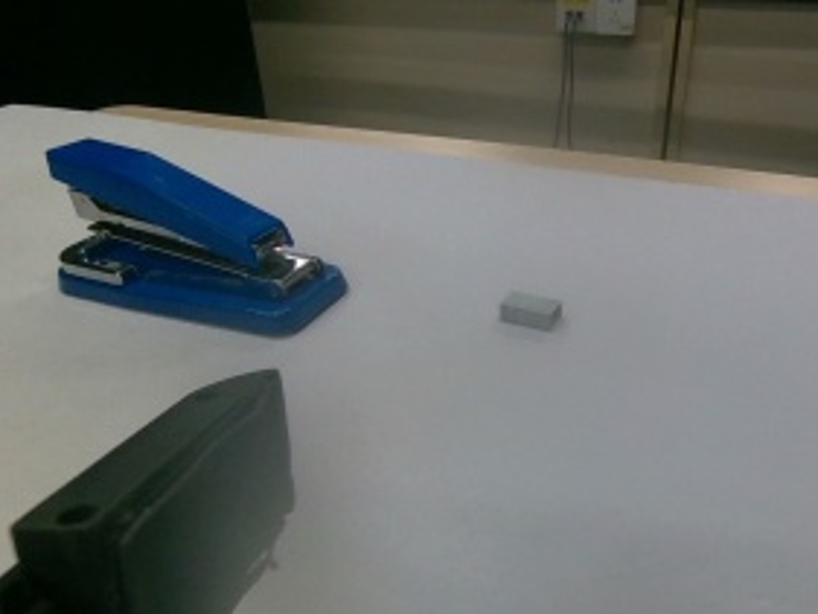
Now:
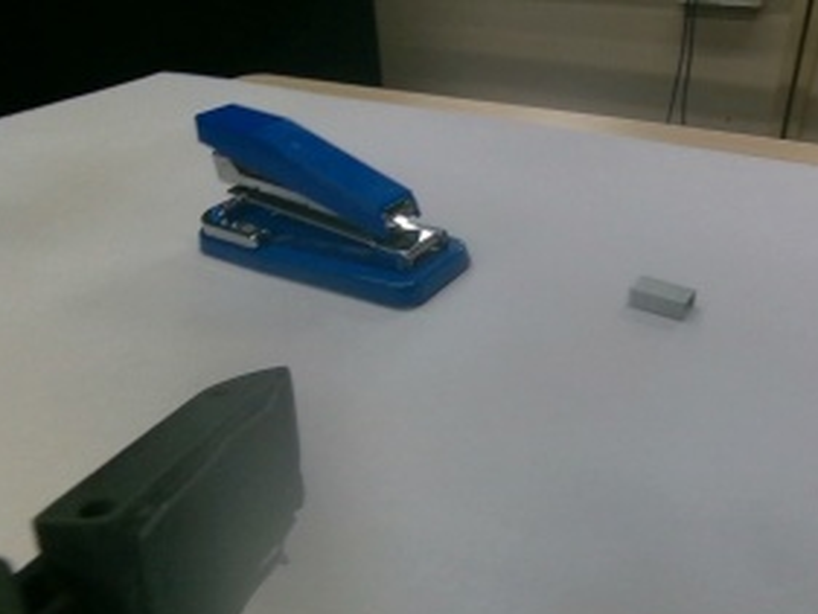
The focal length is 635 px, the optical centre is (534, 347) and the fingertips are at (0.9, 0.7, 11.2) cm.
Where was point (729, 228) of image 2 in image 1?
[596, 244]
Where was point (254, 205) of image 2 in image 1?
[118, 241]
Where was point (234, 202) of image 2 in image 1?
[95, 239]
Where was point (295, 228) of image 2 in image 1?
[163, 263]
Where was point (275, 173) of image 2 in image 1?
[138, 208]
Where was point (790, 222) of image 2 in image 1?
[652, 236]
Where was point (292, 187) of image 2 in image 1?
[158, 222]
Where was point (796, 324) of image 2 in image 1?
[655, 329]
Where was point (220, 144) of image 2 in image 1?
[77, 180]
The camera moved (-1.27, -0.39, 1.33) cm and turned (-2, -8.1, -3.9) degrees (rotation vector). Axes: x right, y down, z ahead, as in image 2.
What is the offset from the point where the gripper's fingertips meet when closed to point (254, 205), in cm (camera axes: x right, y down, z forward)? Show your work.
Same point in image 1: (118, 241)
Lens distortion: small, but the point shifts too little to triangulate reliably
Depth by eye ≈ 29.5 cm
Right of the camera = (x − centre x) × depth / focal length = (254 − 534) × 29.5 / 635 = -13.0 cm
Down from the camera = (y − centre y) × depth / focal length = (205 − 347) × 29.5 / 635 = -6.6 cm
From the fingertips = (right, down, depth) − fingertips = (-13.0, -6.6, 29.5) − (0.9, 0.7, 11.2) = (-13.9, -7.3, 18.3) cm
Would the fingertips close on that exact spot? no
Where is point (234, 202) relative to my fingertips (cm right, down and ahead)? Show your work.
Same point in image 1: (95, 239)
Lens distortion: small, but the point shifts too little to triangulate reliably
Depth by eye ≈ 30.7 cm
Right of the camera = (x − centre x) × depth / focal length = (234 − 534) × 30.7 / 635 = -14.5 cm
Down from the camera = (y − centre y) × depth / focal length = (202 − 347) × 30.7 / 635 = -7.0 cm
From the fingertips = (right, down, depth) − fingertips = (-14.5, -7.0, 30.7) − (0.9, 0.7, 11.2) = (-15.4, -7.7, 19.5) cm
Would the fingertips close on that exact spot? no
